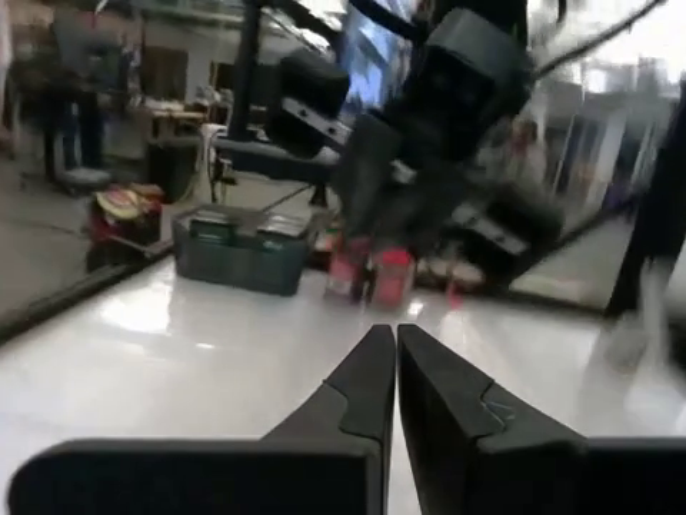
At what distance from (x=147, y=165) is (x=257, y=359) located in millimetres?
3448

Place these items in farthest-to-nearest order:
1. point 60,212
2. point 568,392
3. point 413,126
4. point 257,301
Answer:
point 60,212
point 257,301
point 568,392
point 413,126

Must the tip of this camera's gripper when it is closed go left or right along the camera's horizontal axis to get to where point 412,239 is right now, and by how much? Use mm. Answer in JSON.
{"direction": "right", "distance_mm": 27}

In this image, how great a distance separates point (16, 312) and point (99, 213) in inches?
102.85

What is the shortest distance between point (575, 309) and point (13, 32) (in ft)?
14.681

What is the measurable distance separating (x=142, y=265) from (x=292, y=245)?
21.9 cm

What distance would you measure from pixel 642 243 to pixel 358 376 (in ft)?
2.505

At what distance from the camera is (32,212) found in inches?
138.94

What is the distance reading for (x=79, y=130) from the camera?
3886mm

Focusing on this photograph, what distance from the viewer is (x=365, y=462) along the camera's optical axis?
0.114 ft

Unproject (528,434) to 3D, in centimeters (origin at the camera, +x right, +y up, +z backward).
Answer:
(2.3, -2.2, -5.7)

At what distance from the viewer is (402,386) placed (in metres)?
0.091

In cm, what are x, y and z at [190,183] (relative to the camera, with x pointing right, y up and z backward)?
(-119.5, 57.9, -366.8)

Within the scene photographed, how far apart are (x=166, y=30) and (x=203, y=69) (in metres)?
0.395

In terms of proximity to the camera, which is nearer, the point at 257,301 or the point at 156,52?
the point at 257,301

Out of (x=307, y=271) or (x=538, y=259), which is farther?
(x=307, y=271)

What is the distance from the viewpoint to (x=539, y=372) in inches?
21.50

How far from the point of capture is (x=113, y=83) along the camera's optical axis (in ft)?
12.508

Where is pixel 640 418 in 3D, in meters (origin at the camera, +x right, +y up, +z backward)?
(0.319, -0.172, -0.482)

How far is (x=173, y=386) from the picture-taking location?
0.409m

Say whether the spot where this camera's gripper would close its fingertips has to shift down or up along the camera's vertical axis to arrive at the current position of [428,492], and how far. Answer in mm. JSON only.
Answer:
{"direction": "down", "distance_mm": 19}

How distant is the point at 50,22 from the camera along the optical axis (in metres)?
3.639

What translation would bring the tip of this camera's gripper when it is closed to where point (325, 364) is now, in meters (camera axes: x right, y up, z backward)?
(-0.031, -0.092, -0.378)

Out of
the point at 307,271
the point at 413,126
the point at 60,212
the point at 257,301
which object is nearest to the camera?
the point at 413,126

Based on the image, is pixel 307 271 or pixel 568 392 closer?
pixel 568 392

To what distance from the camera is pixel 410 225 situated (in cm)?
26.0

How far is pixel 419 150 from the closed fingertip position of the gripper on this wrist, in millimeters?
172
